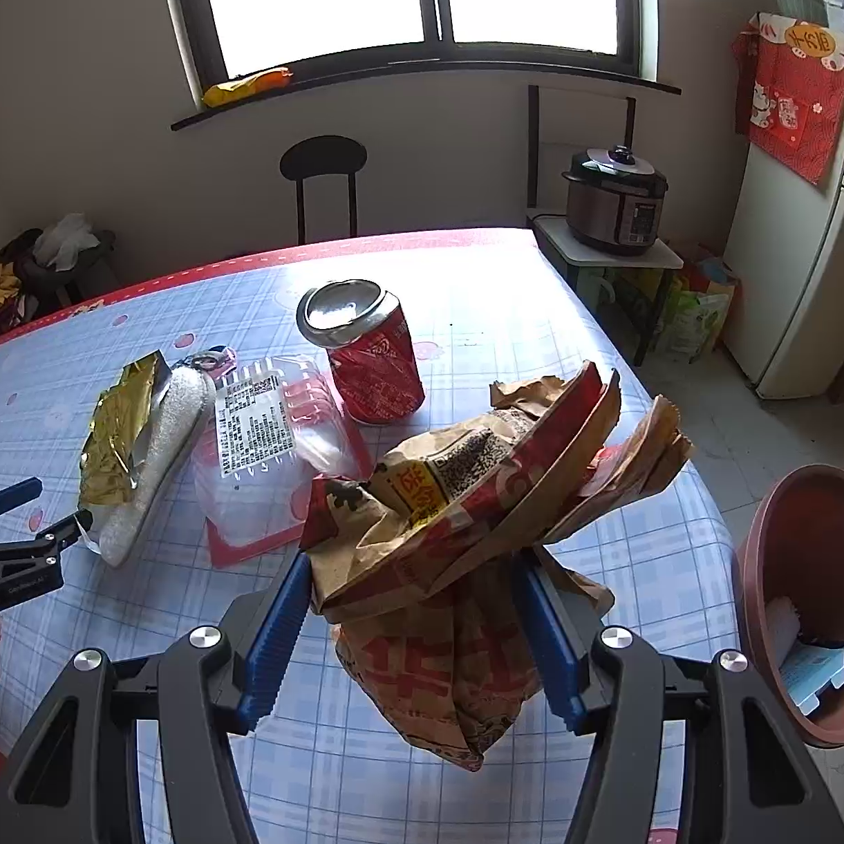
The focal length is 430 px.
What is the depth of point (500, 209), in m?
1.219
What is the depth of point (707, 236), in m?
1.220
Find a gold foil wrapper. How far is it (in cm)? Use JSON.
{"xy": [113, 451], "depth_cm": 23.6}
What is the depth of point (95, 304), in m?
0.542
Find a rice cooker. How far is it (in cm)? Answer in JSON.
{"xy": [616, 193], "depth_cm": 81.5}
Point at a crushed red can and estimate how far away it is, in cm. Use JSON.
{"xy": [351, 317], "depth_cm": 22.6}
